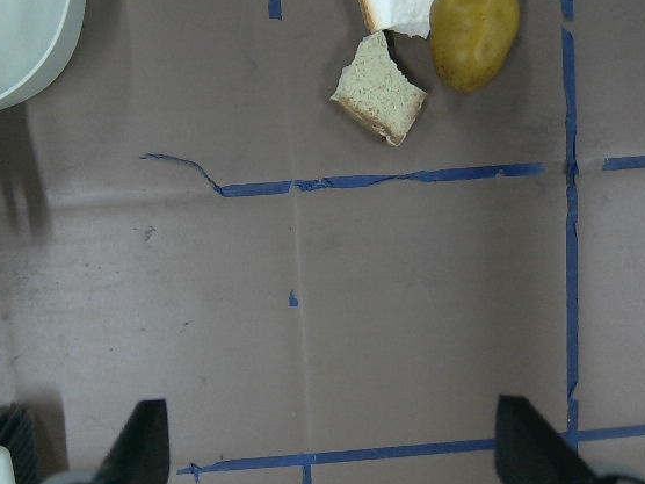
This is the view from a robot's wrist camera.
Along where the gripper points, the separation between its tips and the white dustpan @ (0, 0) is 28.8cm.
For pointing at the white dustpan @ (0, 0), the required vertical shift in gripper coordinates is up.
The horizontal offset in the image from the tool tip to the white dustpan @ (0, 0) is 24.2cm to the left.
